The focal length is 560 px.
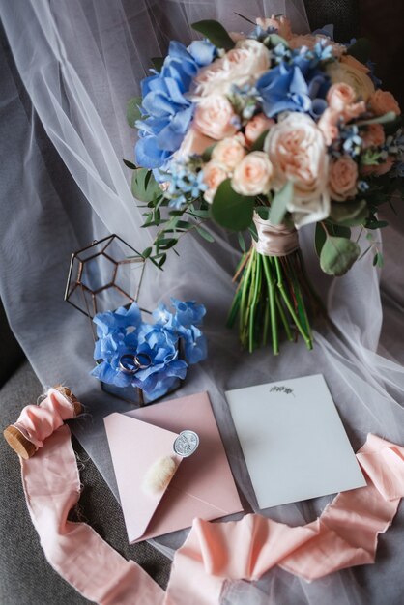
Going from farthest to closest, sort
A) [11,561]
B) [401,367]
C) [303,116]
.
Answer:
[401,367] → [11,561] → [303,116]

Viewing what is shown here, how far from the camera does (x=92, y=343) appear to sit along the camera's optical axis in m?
1.09

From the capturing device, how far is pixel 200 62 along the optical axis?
2.34ft

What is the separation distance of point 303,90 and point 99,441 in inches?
25.4

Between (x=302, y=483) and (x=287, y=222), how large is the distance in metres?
0.42

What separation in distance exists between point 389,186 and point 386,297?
1.18 feet

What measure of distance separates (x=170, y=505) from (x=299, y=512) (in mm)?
201

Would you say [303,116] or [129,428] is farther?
[129,428]

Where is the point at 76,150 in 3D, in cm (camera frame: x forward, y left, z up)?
(93, 21, 25)

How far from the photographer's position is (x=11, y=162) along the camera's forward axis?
37.8 inches

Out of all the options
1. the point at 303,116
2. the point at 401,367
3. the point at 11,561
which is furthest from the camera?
the point at 401,367

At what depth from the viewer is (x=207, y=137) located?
2.31 ft

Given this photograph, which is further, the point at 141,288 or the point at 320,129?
the point at 141,288

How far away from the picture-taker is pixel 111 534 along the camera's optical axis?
0.85 m

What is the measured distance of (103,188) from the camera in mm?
955

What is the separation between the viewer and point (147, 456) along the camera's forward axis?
0.92m

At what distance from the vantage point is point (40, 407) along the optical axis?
3.09 ft

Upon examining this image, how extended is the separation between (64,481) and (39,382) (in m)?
0.22

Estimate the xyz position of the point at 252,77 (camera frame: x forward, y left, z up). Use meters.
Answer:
(0.67, -0.06, 0.27)

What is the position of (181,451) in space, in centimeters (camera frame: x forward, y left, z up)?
(90, 3, -24)

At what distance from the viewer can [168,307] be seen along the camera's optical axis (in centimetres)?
109

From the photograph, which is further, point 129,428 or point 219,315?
point 219,315

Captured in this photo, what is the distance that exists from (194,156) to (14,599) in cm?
66
